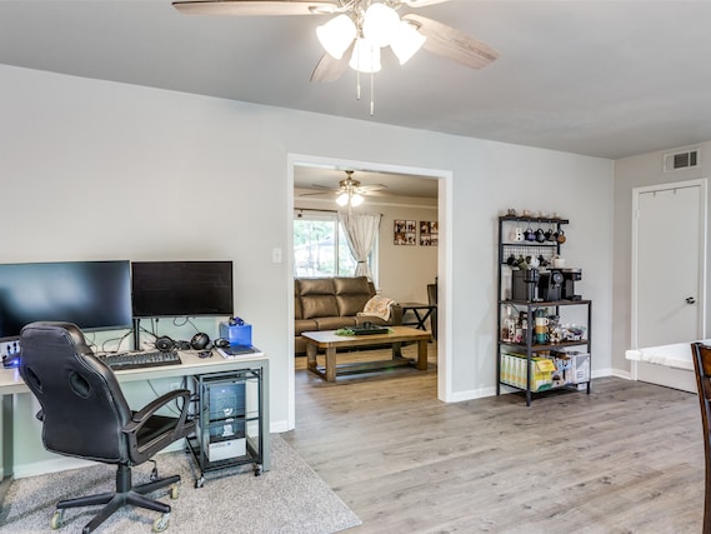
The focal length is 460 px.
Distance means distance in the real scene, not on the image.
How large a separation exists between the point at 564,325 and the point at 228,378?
3.36 m

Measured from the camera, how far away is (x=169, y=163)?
314 centimetres

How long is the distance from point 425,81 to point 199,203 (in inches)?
67.5

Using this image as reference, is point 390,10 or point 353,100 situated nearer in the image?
point 390,10

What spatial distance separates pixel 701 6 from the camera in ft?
6.59

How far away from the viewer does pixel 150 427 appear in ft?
7.74

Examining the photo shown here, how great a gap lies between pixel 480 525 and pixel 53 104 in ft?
11.1

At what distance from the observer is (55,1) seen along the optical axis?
206 cm

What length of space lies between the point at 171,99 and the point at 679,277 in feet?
15.9

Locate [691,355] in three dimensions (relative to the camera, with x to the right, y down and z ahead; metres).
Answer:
(1.25, 0.33, 1.69)

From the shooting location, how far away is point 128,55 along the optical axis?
2590 millimetres

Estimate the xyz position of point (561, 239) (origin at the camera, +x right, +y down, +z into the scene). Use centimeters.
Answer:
(210, -28, 467)

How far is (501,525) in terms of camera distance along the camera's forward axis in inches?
88.5

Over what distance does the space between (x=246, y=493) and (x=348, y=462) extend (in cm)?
69

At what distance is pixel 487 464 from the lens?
292 cm

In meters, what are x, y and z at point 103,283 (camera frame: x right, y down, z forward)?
(-1.48, 0.10, 2.76)

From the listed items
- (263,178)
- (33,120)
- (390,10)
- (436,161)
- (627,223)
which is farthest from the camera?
(627,223)

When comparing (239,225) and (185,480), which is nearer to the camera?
(185,480)

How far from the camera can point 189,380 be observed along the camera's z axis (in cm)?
317

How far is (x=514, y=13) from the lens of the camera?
2089 millimetres

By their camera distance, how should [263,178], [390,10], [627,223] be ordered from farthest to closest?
[627,223] → [263,178] → [390,10]

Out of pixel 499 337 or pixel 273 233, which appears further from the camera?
pixel 499 337

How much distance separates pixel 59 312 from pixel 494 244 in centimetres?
355
